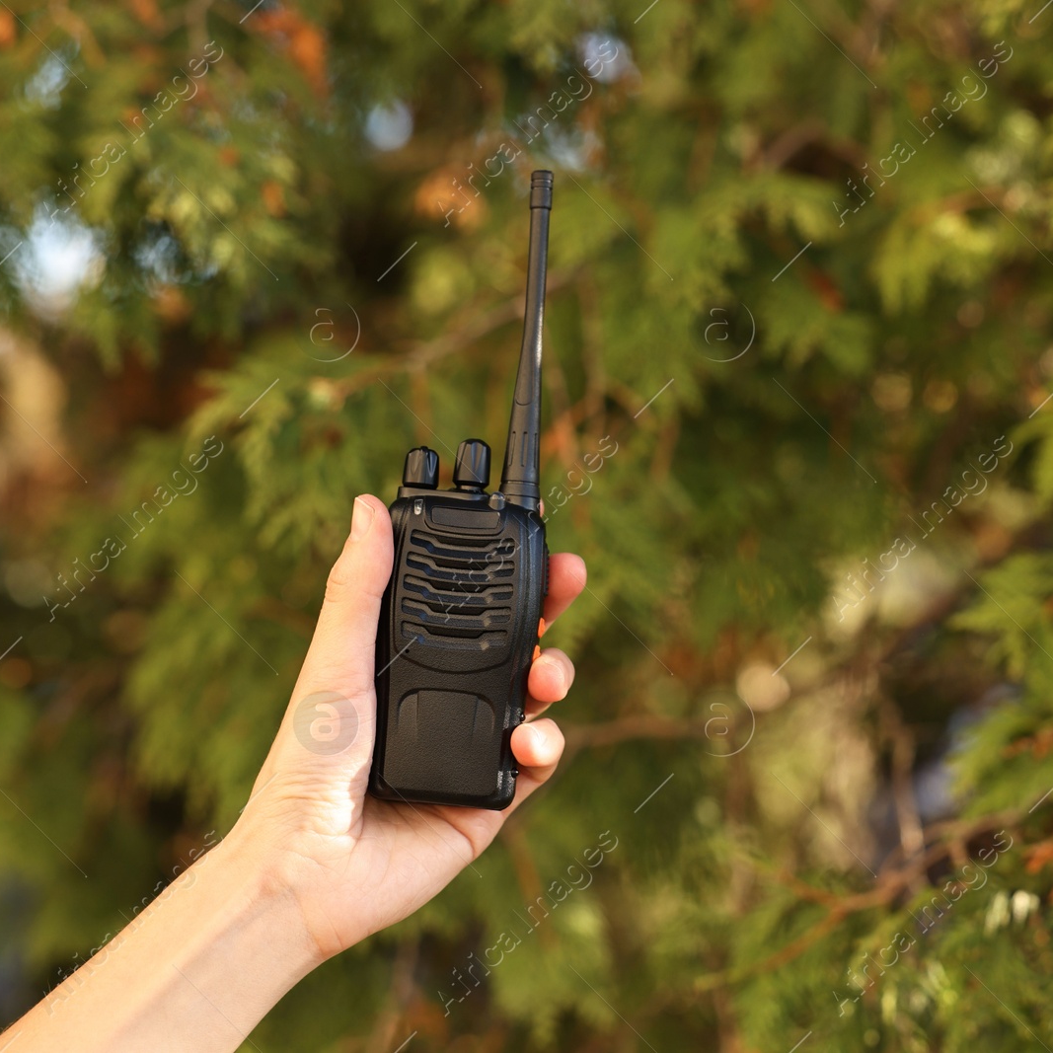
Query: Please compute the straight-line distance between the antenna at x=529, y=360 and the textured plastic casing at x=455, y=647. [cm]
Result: around 10.9 centimetres
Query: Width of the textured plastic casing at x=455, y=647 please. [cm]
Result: around 5.8 centimetres
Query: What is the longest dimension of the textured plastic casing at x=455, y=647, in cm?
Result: around 11.4 centimetres
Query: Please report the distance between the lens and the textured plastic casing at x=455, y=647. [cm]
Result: around 55.9 centimetres
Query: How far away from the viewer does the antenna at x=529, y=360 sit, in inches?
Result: around 21.4 inches
